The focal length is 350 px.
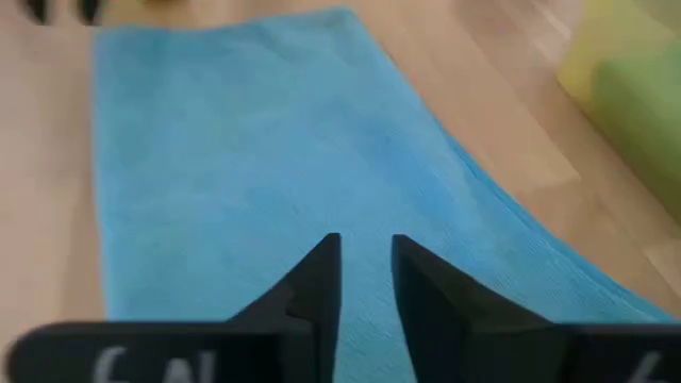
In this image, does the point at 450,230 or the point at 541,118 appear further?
the point at 541,118

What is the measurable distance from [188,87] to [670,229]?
0.990 ft

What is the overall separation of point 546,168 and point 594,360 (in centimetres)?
20.4

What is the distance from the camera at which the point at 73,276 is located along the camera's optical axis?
6.35 inches

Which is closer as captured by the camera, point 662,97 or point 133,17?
point 662,97

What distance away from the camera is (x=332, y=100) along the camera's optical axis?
0.757 feet

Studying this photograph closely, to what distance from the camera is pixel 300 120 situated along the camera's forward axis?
8.60 inches

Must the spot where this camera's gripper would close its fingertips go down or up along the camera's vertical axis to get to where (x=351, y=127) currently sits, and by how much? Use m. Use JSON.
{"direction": "up", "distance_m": 0.058}

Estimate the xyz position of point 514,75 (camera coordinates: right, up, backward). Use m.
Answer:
(0.132, 0.086, -0.257)

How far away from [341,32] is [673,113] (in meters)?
0.221

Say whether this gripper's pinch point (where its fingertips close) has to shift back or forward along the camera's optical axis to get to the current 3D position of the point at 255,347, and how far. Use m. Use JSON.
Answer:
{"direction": "back", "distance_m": 0.068}

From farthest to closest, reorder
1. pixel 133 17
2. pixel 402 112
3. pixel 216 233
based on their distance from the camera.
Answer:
pixel 133 17
pixel 402 112
pixel 216 233

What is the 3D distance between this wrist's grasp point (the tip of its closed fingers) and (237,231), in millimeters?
90

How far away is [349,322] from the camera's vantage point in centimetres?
15.2

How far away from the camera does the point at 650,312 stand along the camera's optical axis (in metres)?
0.162

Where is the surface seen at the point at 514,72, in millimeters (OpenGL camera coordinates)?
(132, 89, -259)

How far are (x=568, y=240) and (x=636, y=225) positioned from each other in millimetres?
44

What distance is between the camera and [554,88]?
25.0 centimetres

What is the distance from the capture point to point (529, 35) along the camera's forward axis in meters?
0.287

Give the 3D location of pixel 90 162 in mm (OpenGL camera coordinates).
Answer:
(-144, 16, -198)

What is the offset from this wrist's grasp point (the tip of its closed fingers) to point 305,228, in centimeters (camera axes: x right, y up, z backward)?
(-2.8, -0.1, -6.9)

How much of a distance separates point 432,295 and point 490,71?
23.3 cm

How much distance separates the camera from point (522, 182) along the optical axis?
0.664 ft

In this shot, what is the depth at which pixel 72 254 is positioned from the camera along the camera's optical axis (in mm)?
167

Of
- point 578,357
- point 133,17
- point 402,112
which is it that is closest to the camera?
point 578,357

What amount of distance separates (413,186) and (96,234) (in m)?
0.169
